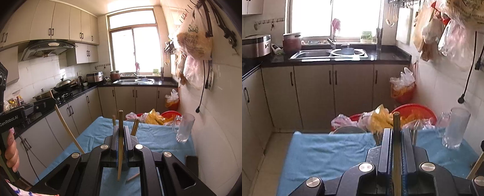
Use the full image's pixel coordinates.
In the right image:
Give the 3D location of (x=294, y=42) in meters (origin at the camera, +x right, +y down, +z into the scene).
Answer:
(-0.762, -0.573, 1.685)

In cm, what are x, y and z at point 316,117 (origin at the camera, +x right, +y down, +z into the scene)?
(-47.9, 19.4, 170.3)

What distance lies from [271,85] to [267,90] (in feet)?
0.259

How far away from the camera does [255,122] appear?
4.282 ft

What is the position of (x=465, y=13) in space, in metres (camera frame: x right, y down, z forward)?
(0.373, -0.321, 0.499)

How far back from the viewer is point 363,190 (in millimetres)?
71

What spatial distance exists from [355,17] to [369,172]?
2.083 m

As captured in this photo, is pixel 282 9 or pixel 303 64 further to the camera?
pixel 282 9

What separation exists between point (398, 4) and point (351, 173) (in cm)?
191.5

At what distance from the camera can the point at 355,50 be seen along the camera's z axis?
1.790 metres

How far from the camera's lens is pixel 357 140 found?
2.129ft

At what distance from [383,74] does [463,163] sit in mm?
1158

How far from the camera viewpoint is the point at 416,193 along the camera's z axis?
0.214 feet

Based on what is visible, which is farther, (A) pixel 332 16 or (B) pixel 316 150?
(A) pixel 332 16

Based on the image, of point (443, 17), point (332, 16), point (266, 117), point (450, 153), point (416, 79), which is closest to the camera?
point (450, 153)

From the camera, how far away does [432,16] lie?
3.014 ft

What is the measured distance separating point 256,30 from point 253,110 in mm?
1077

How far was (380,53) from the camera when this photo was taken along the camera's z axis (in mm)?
1746

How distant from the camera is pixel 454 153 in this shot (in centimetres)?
56.1

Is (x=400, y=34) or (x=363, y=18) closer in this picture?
(x=400, y=34)

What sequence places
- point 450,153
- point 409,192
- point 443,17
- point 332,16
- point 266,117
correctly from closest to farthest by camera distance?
point 409,192, point 450,153, point 443,17, point 266,117, point 332,16

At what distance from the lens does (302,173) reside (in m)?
0.487

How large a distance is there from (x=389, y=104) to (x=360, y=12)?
1.136 metres
